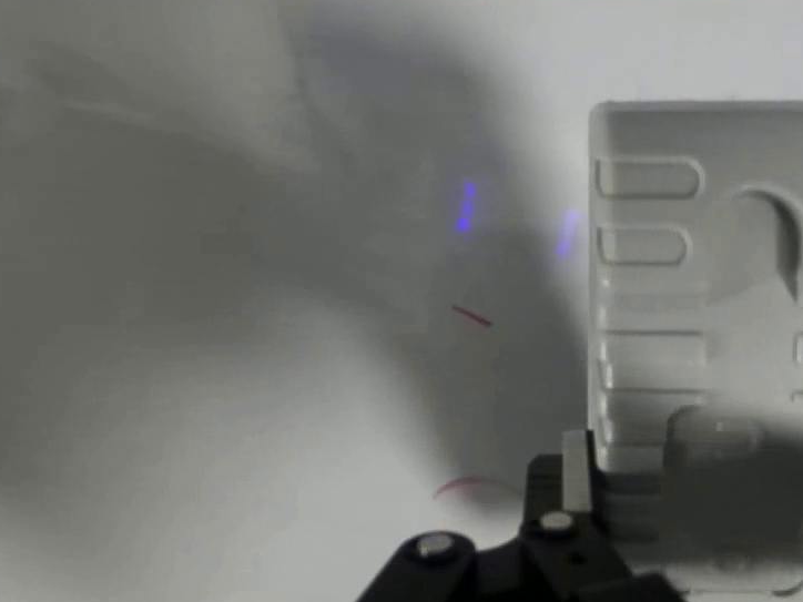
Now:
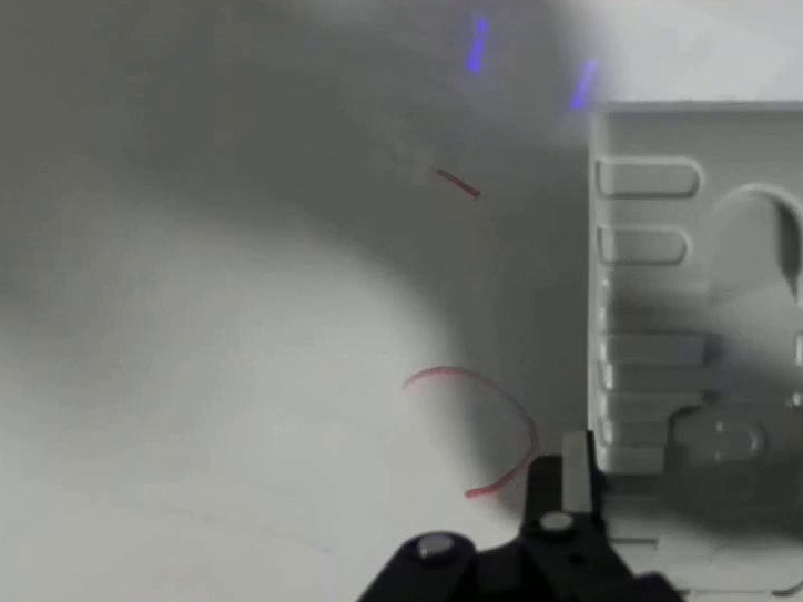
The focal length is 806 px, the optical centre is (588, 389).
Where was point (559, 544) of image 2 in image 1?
on the gripper
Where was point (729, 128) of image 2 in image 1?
moved
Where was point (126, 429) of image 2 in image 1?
[192, 561]
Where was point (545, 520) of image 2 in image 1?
on the gripper
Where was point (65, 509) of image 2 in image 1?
out of view
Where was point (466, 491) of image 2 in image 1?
hidden
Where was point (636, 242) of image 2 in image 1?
moved
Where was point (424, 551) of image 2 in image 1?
on the gripper
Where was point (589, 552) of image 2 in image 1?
on the gripper
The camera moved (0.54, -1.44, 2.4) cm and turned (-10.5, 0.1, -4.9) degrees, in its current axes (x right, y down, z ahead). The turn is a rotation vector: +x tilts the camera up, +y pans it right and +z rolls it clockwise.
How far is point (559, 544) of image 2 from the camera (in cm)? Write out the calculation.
In image 1: it moves with the camera, so can't triangulate
Depth ~ 12.1 cm
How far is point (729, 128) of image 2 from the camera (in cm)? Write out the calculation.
In image 1: it moved, so can't triangulate
Depth ~ 12.8 cm
